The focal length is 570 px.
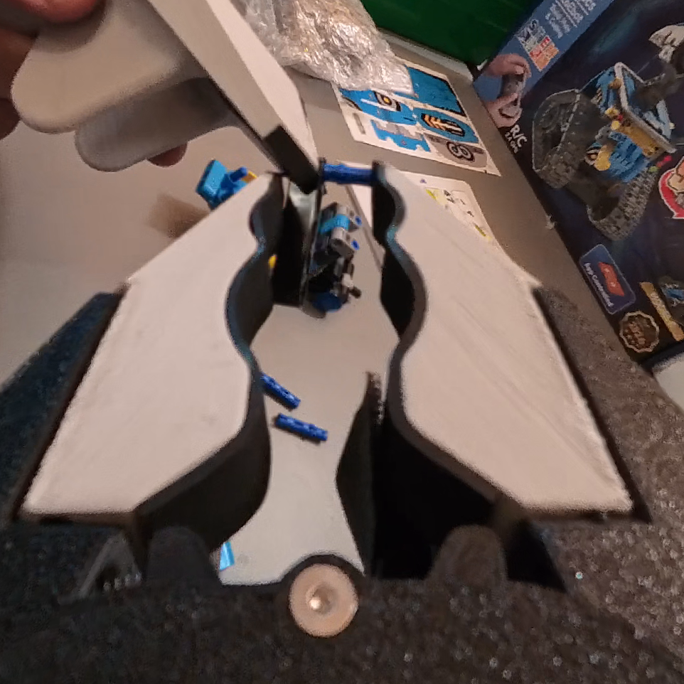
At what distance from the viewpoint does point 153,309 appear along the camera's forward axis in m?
0.090

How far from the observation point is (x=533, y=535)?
67 mm

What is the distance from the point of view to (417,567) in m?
0.246

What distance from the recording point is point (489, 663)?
0.176 feet

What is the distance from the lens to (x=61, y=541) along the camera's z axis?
6.4 centimetres

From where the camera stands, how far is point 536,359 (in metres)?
0.084

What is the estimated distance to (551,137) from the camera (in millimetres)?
488

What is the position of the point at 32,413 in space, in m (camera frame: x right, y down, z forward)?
(-0.040, 0.008, 0.076)

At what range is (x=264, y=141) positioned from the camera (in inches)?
5.16

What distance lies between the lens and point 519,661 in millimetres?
54

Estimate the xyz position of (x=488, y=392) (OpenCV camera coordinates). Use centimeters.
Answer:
(1.9, 0.5, 7.9)
